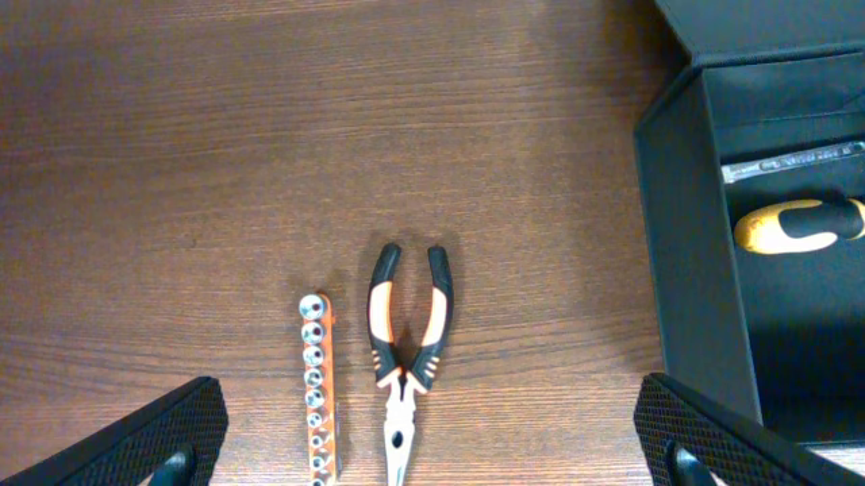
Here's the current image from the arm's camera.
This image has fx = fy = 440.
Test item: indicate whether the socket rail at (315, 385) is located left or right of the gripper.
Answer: Left.
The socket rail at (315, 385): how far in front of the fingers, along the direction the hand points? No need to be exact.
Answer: 13 cm.
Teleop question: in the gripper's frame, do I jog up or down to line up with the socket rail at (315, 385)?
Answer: Down.
